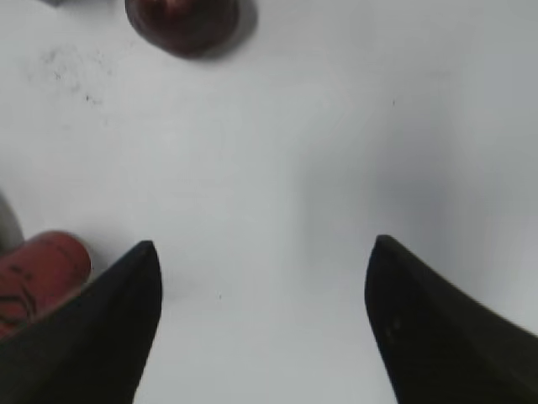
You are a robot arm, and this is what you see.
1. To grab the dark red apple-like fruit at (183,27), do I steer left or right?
left
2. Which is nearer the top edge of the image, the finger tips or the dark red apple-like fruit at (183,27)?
the dark red apple-like fruit at (183,27)
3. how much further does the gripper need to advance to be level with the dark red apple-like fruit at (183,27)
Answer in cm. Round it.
16cm
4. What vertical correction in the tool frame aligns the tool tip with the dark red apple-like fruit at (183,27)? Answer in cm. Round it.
up by 6cm
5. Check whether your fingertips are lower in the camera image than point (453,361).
no
